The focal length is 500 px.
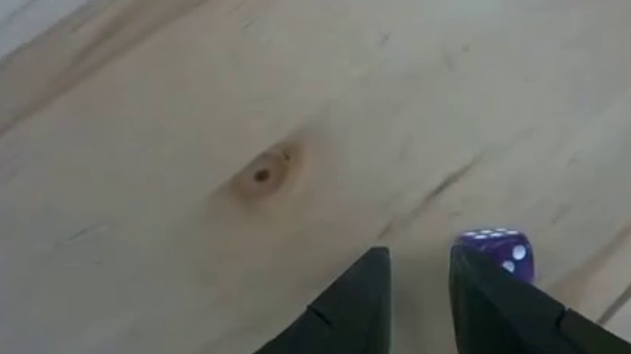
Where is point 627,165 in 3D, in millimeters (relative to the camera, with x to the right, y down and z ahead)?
(81, -3, 120)

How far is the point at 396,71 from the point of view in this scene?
11.2 cm

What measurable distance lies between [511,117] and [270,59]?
58 millimetres

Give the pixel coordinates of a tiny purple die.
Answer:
(497, 253)

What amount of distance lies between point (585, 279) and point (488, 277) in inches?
2.04

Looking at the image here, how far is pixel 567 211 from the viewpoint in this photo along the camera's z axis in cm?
11.8

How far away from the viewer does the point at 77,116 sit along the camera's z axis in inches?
4.07

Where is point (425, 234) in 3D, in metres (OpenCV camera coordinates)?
(0.026, 0.013, 0.113)

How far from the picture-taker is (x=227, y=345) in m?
0.108

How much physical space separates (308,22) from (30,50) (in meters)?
0.054

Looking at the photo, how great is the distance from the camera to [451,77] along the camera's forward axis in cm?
11.3

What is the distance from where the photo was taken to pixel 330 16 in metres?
0.109

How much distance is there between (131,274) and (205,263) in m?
0.014

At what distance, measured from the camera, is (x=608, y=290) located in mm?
120

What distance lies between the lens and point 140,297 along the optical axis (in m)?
0.106
